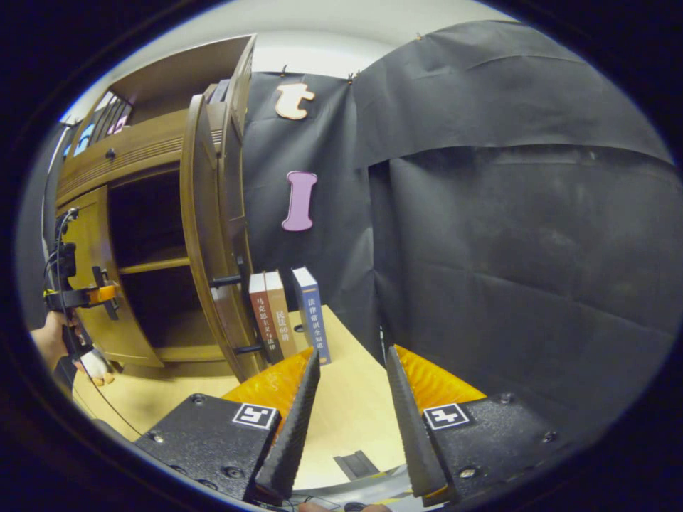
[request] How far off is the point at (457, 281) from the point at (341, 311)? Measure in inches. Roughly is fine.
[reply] Around 24 in.
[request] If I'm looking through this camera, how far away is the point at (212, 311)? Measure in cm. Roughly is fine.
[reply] Roughly 14 cm.
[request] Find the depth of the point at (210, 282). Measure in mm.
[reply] Looks like 146 mm.
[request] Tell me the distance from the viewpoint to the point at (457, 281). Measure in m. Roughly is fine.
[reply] I'd say 0.51 m.
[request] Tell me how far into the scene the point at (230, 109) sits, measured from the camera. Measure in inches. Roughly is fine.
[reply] I'd say 12 in.
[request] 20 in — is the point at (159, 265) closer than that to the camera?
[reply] Yep
